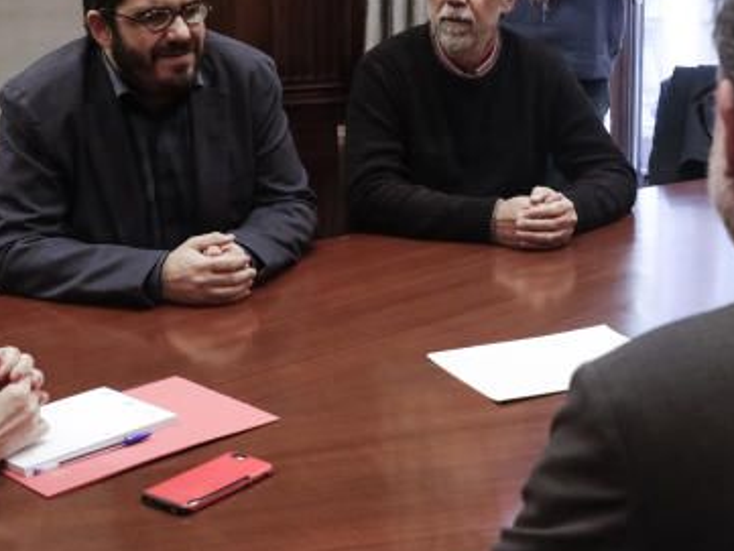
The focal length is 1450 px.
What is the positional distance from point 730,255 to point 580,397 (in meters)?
1.53

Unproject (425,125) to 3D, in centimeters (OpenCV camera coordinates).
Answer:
(11, -28, 273)

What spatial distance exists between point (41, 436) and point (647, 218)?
1.31m

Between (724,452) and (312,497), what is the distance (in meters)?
0.70

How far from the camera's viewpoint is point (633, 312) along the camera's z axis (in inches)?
80.9

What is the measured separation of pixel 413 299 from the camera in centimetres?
214

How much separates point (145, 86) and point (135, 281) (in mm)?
442

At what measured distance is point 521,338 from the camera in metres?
1.95

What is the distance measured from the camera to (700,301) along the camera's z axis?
6.89ft

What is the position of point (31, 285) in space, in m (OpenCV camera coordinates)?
(-0.48, 0.01, 2.20)

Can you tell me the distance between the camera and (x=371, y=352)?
1912 millimetres

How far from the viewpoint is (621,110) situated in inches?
178

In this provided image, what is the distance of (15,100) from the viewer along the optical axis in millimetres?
2388

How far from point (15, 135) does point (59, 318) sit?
42cm

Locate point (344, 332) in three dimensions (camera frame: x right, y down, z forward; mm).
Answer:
(-27, 75, 1996)

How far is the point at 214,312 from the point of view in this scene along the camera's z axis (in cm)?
211

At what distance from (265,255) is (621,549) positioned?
1.45 metres

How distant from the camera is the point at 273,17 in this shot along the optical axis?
3950 mm

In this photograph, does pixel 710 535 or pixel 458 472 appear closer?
pixel 710 535
